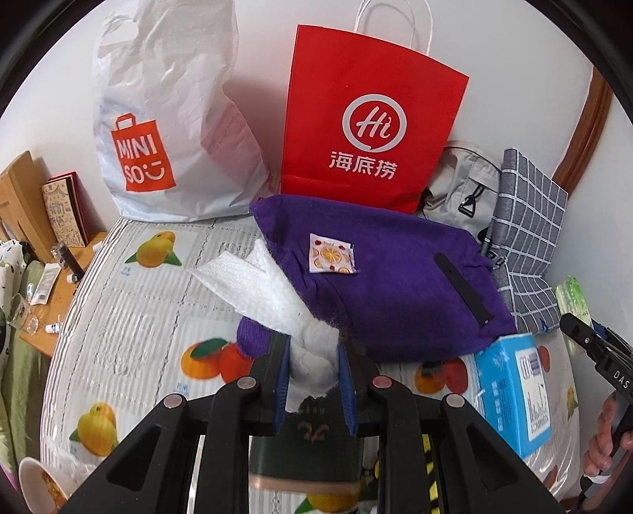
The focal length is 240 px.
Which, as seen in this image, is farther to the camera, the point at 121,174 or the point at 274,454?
the point at 121,174

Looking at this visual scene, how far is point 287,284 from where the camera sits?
0.127 m

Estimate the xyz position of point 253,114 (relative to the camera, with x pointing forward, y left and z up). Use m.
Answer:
(0.336, 0.099, 0.269)

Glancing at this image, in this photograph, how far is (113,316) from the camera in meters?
0.213

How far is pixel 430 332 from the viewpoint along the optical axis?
0.878ft

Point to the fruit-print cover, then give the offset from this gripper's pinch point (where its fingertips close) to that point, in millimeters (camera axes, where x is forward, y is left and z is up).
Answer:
[131, 301], offset (99, 215, 3)

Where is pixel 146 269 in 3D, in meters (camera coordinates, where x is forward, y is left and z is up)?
(0.258, 0.211, 0.007)

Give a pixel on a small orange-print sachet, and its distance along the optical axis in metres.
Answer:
(331, 254), 0.302 metres

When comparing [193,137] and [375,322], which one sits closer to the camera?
[193,137]

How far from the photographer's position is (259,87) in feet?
0.991

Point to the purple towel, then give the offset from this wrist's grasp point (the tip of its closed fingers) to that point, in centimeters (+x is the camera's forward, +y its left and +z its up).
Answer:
(396, 285), offset (17.3, -10.9, 2.1)

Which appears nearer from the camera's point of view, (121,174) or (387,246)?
(121,174)

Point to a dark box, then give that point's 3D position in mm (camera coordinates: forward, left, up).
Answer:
[307,439], at (135, 4, -109)

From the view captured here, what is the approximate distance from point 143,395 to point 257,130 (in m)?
0.408

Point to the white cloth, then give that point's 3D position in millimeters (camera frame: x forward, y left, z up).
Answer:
(277, 293), at (122, 18, -9)

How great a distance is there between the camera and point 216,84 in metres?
0.169

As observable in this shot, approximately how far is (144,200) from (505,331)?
50.4 centimetres

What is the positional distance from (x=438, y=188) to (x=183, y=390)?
457 millimetres

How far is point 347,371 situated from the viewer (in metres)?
0.083

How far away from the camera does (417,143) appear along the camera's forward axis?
277 mm

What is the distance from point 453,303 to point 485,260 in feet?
0.323

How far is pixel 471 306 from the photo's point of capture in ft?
0.978
